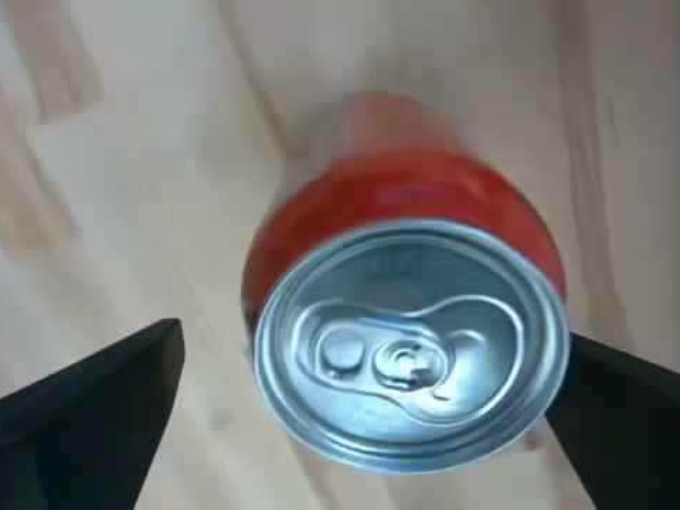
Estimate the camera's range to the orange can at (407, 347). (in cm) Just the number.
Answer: 8.0
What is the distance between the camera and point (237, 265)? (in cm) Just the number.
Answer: 21.1
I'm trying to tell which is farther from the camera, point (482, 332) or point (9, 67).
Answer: point (9, 67)
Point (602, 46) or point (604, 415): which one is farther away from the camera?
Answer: point (602, 46)
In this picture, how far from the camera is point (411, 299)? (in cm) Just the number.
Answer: 7.7
